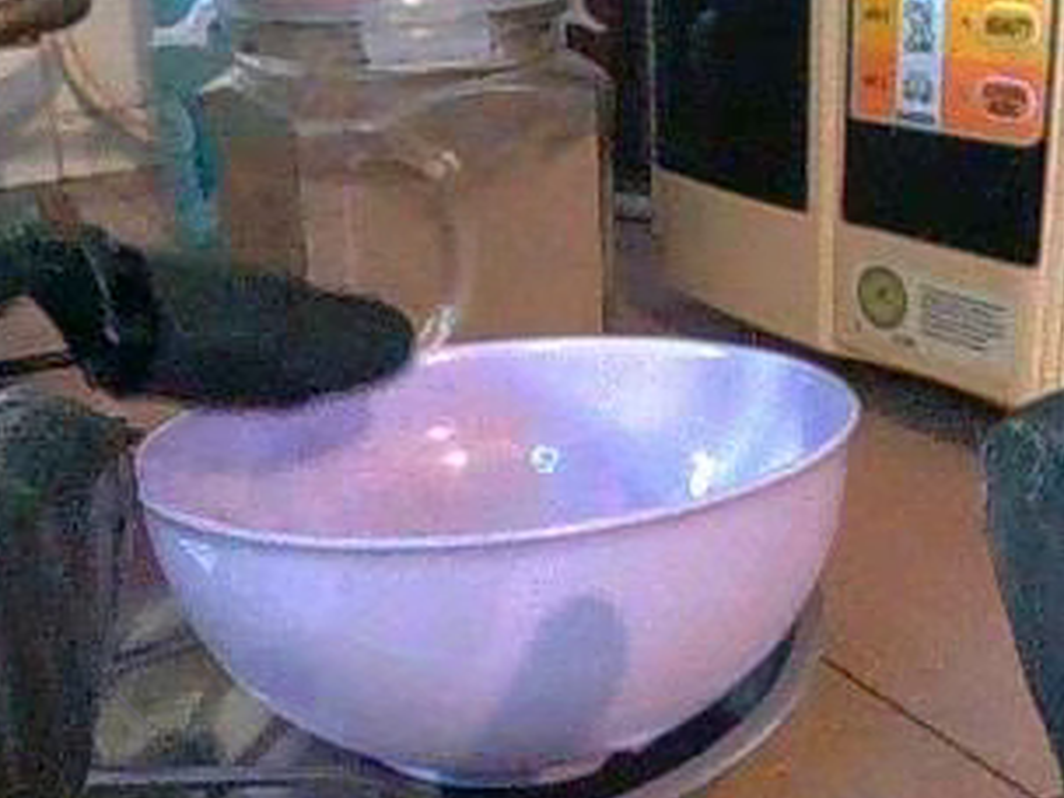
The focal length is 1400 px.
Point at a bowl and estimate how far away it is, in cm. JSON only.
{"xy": [491, 568], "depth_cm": 22.0}
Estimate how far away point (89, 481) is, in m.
0.090
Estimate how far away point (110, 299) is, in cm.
24.7
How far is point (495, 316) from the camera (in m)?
0.447
